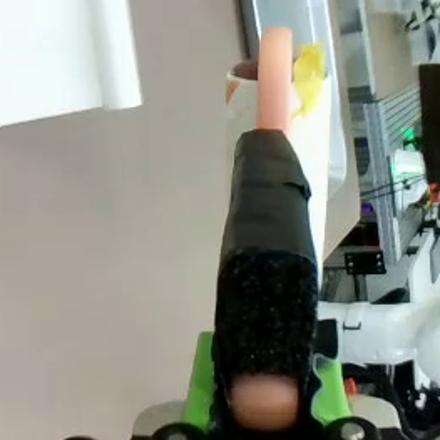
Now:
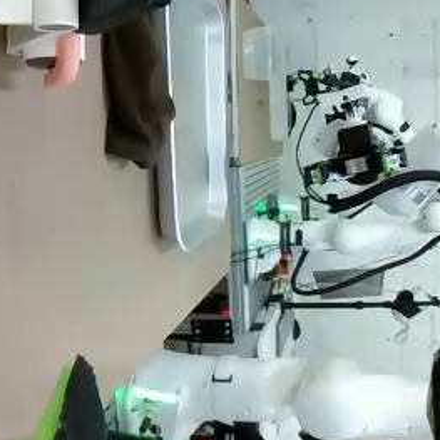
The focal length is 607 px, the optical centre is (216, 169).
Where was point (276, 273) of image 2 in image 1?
[427, 201]
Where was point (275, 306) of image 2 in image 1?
[428, 233]
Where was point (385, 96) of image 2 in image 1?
out of view
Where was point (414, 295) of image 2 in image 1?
out of view
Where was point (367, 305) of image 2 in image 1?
out of view
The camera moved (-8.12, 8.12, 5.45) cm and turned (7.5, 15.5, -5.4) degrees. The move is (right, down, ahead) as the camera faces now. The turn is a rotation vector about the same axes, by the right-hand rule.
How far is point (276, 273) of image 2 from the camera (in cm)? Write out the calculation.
Same point in image 1: (427, 201)
Lens distortion: too large to triangulate
Depth ≈ 221.2 cm
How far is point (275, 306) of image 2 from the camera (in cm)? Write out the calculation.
Same point in image 1: (428, 233)
Lens distortion: too large to triangulate
Depth ≈ 247.1 cm
